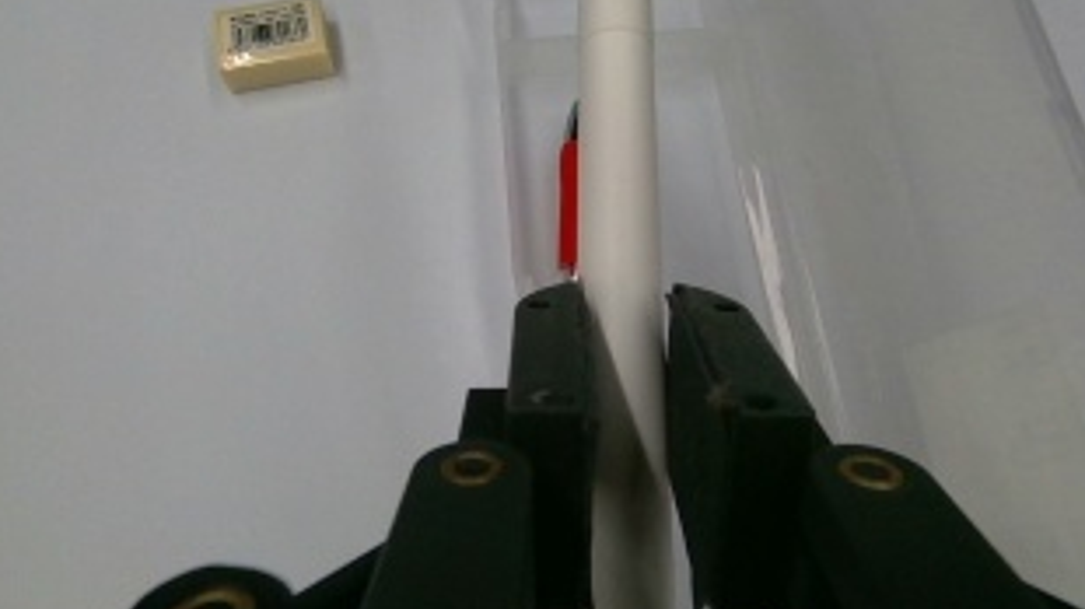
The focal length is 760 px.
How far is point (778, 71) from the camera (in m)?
0.222
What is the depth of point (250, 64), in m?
0.224
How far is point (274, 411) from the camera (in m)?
0.198
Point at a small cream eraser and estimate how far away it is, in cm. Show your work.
Position in the image: (274, 50)
Endpoints: (215, 53), (325, 34)
Span in the image = √((325 - 215)² + (53 - 34)²) = 112 px
Real span ≈ 3.3 cm
Depth = focal length × real span / span in the image = 760 × 3.3 / 112 = 22.4 cm
